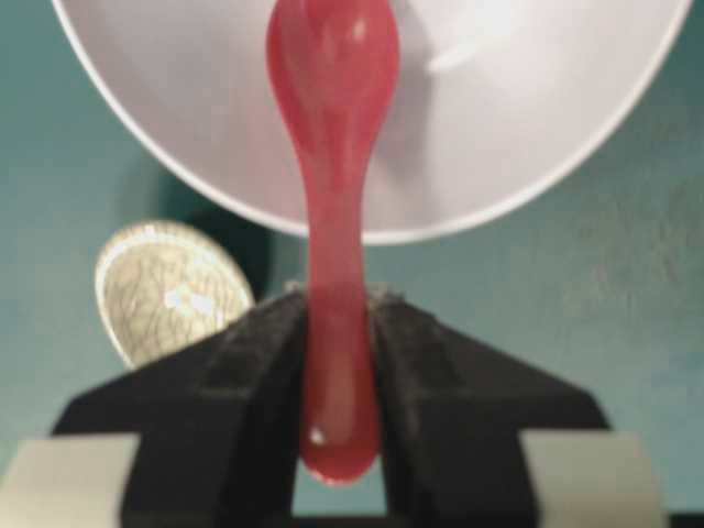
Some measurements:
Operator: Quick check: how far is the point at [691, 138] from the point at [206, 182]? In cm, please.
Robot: Roughly 15.8 centimetres.
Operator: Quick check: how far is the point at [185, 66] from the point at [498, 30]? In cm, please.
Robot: Roughly 9.1 centimetres.
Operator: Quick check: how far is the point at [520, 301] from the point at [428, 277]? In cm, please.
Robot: Roughly 3.7 centimetres.
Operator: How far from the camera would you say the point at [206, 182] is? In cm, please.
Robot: Roughly 19.6 centimetres.
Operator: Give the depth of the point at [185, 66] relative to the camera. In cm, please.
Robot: Roughly 20.3 centimetres.
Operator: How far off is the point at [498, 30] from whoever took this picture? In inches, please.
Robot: Roughly 8.2 inches.
